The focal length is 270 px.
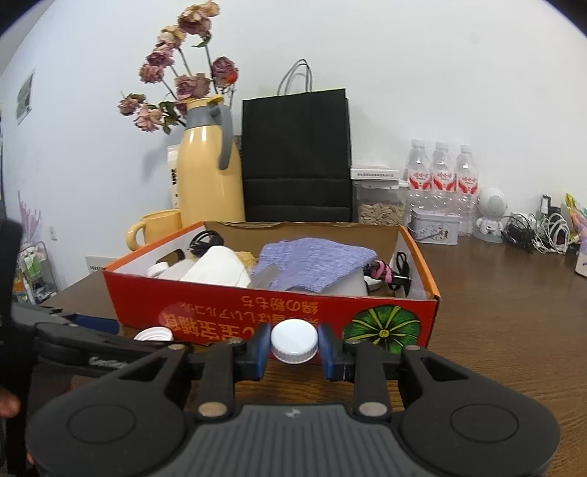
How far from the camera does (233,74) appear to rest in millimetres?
428

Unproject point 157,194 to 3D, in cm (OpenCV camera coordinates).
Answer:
(-46.4, -24.0, 82.7)

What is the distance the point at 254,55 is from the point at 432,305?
0.763 meters

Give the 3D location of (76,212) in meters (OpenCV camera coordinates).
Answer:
(-1.053, -0.253, 0.995)

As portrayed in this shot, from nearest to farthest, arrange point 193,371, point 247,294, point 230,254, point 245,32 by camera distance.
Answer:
1. point 193,371
2. point 247,294
3. point 230,254
4. point 245,32

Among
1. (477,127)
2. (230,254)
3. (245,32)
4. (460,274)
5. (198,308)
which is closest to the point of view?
(198,308)

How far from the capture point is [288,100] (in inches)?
20.91

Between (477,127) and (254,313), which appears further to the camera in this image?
(477,127)

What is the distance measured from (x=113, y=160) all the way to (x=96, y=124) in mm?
216

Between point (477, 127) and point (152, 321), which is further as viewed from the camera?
point (477, 127)

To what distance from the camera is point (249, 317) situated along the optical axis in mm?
212

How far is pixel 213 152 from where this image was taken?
473mm

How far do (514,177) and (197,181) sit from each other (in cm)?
77.1

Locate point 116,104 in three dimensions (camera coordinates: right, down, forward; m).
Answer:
(-0.677, -0.617, 0.743)

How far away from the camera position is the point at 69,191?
3.171ft

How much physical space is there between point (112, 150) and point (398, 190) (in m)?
1.013

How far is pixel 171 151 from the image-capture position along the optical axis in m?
0.579

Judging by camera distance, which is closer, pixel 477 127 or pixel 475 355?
pixel 475 355

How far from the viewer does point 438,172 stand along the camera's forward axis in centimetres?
55.0

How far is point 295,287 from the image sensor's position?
0.204 m

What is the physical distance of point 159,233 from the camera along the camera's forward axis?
1.718 ft

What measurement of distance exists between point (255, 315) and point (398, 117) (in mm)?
607

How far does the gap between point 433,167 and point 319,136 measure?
0.284 m
